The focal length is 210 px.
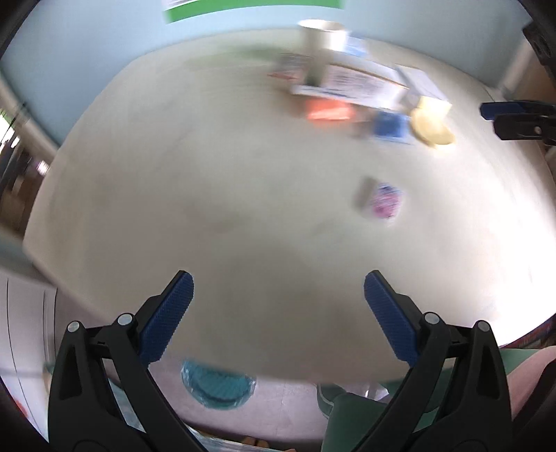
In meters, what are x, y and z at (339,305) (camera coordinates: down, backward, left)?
(0.074, -0.165, -0.050)

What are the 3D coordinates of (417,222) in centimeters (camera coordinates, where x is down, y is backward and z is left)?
(0.4, -18.9, -14.2)

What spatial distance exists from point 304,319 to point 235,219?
11.0 cm

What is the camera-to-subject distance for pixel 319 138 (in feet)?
0.77

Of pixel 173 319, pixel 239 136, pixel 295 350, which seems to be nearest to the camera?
pixel 173 319

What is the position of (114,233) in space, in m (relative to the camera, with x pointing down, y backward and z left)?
(0.018, -0.203, 0.201)

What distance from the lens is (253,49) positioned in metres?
0.35

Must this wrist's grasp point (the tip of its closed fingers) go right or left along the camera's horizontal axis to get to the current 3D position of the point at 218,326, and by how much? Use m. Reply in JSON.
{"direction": "left", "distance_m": 0.053}

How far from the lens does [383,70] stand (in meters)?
0.20

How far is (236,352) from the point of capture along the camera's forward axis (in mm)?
153

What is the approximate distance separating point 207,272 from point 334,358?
0.444ft

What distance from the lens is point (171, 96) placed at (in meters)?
0.30

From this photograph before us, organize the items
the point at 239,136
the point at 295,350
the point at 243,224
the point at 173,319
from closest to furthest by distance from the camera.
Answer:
the point at 173,319 → the point at 295,350 → the point at 243,224 → the point at 239,136

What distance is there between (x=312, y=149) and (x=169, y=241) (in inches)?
7.13

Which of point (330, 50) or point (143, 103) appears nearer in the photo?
point (330, 50)

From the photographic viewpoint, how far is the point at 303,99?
0.27 meters

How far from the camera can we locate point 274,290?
0.569 ft

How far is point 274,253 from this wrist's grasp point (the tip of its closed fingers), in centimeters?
5.5

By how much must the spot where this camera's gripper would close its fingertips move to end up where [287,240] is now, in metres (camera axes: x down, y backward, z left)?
(-0.015, -0.059, -0.007)

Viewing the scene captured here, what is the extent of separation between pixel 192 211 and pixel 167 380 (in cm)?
99.9

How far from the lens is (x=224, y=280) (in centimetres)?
17.8

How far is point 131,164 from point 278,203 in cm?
22.1

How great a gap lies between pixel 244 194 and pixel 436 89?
33.8 centimetres

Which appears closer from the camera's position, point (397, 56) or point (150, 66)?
point (397, 56)

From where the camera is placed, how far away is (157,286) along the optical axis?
178 millimetres

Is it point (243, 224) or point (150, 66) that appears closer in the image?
point (243, 224)

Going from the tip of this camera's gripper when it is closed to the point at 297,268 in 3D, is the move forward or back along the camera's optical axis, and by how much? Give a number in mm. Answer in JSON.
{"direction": "forward", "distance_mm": 49}
